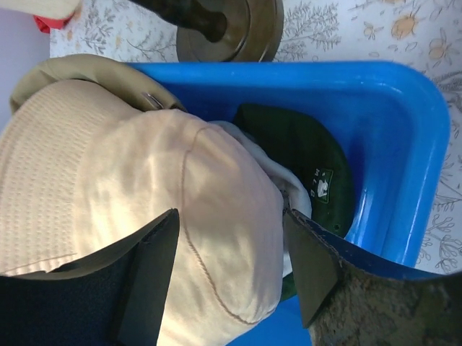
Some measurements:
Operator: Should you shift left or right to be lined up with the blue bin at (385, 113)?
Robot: right
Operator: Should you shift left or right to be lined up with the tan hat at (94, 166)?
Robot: left
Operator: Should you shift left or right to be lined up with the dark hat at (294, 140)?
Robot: right
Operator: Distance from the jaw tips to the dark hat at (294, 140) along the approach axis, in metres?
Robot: 0.107 metres
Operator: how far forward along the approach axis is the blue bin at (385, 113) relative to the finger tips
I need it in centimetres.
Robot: 8.4 centimetres
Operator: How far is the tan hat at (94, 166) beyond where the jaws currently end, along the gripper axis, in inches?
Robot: 2.0 inches
